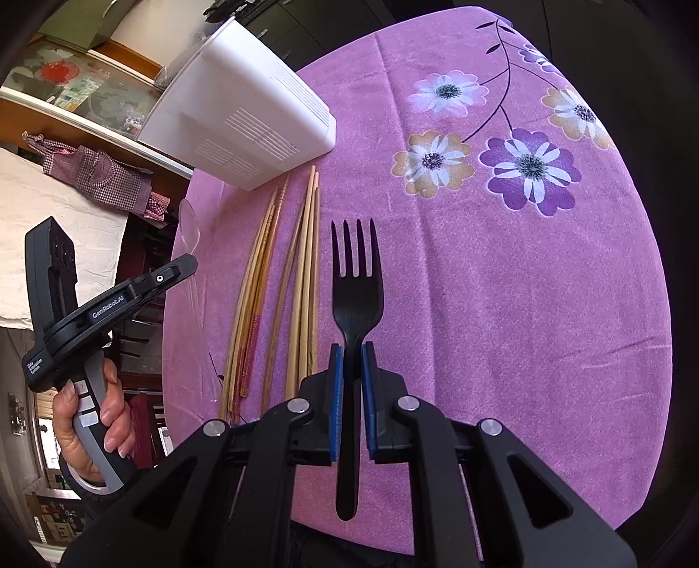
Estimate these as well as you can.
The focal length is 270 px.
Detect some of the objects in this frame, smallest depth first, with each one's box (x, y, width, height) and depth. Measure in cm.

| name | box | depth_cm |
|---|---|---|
| white plastic container | [138, 20, 198, 171] | 17.1 |
| wooden chopstick | [309, 177, 11, 197] | 19.2 |
| wooden chopstick | [285, 166, 31, 233] | 19.7 |
| wooden chopstick | [260, 204, 44, 213] | 22.0 |
| wooden chopstick | [218, 218, 47, 202] | 24.1 |
| wooden chopstick | [229, 190, 48, 234] | 24.5 |
| wooden chopstick | [240, 174, 49, 224] | 24.9 |

